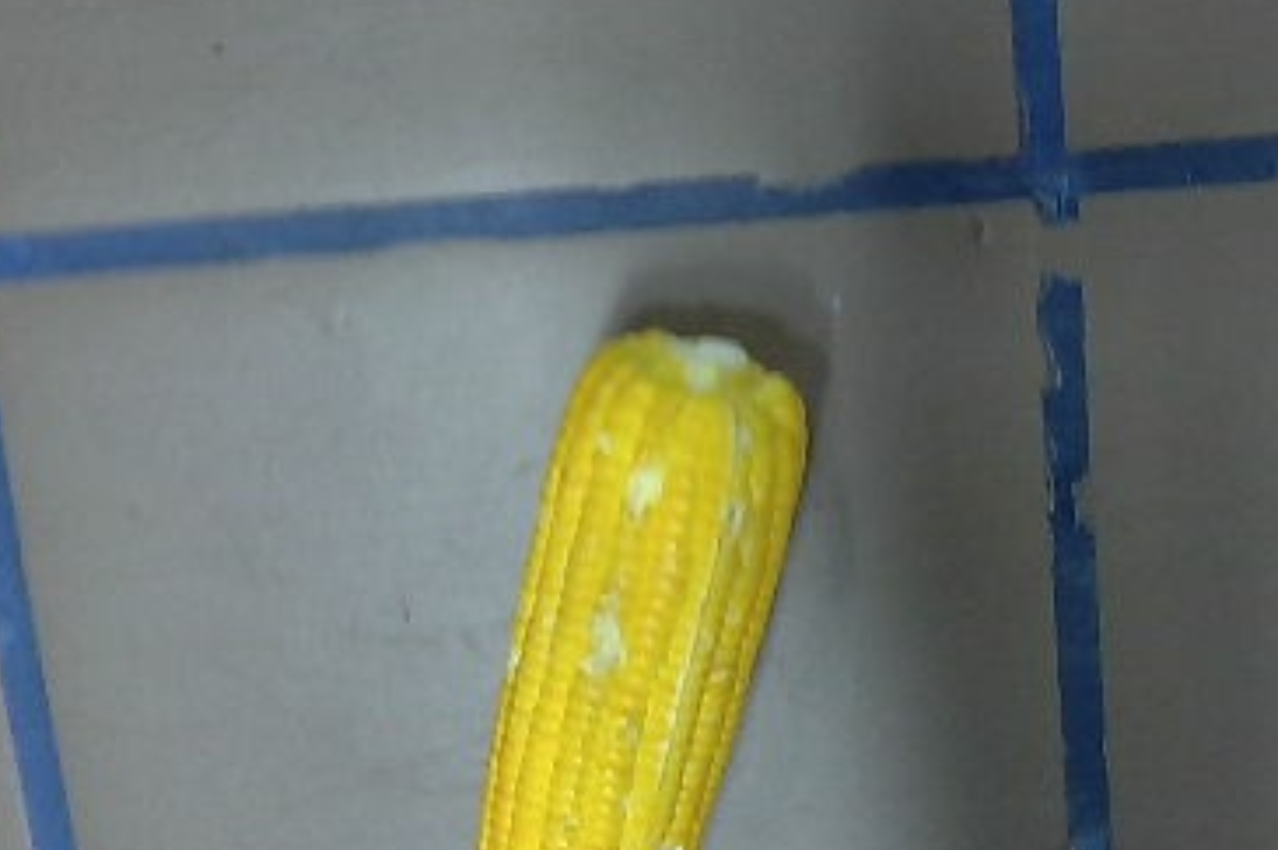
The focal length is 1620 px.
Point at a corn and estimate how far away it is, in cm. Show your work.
Position in the image: (670, 505)
Endpoints: (499, 714), (724, 766)
Span in the image = √((724 − 499)² + (766 − 714)²) = 231 px
Physical span ≈ 4.8 cm
Depth = focal length × physical span / span in the image = 1620 × 4.8 / 231 = 33.7 cm
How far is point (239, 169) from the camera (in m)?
0.347
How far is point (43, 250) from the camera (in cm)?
35.0
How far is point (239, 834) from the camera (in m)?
0.379
